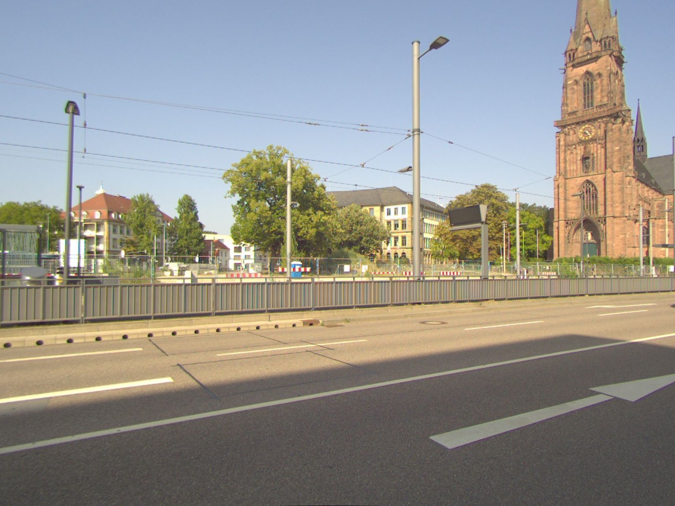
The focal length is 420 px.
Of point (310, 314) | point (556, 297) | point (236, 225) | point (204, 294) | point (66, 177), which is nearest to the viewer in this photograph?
point (66, 177)

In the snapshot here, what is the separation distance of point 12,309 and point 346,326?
7.07 metres

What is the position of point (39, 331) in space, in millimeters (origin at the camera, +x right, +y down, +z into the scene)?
(-6127, 1540, 8442)

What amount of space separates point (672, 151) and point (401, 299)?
71.0 feet

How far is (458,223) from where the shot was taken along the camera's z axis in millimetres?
16888

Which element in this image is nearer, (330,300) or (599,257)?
(330,300)

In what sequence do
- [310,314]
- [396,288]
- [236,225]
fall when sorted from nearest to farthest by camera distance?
[310,314]
[396,288]
[236,225]

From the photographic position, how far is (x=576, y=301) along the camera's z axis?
54.2 ft

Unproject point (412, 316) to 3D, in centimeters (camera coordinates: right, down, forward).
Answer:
(218, 179, 1213)

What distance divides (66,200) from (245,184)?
5861 centimetres

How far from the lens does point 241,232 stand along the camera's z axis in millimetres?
66403

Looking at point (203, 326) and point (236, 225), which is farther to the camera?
point (236, 225)

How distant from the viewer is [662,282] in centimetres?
2355

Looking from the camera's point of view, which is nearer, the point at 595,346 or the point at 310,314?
the point at 595,346

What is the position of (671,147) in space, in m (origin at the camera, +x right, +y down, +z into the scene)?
(19.72, -5.96, 24.76)

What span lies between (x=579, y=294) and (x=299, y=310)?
13.9m

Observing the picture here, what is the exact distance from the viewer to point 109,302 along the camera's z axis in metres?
9.29

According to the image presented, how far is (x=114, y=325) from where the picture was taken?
9.19m

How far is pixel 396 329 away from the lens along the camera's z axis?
9399 millimetres

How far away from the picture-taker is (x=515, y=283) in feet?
55.0

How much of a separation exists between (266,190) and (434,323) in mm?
60509

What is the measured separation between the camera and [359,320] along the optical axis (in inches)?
449

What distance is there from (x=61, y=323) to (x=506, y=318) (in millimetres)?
10773
